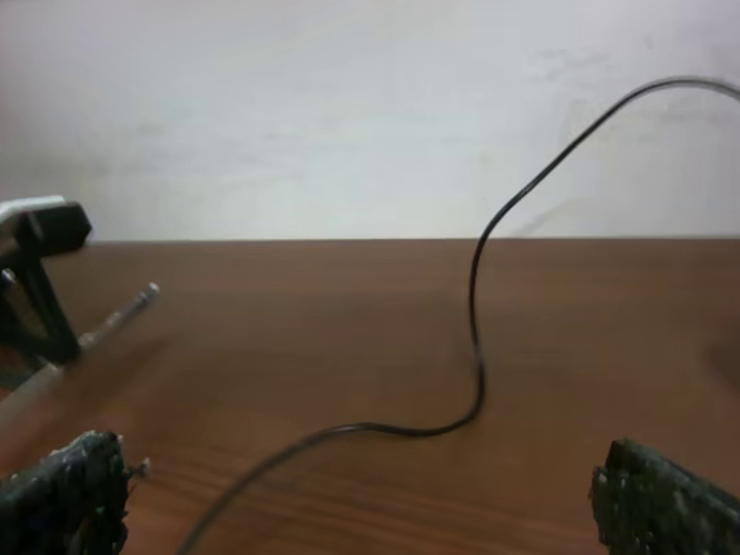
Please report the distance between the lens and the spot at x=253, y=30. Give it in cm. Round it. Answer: Roughly 59 cm.
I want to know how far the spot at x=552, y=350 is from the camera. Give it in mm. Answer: 408 mm, roughly.
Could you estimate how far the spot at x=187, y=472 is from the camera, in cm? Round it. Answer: The camera is 34 cm from the spot at x=187, y=472.
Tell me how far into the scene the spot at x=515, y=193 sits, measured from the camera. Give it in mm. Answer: Maybe 586 mm.
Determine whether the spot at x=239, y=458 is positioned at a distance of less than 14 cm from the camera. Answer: no
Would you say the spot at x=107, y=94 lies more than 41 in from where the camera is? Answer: no
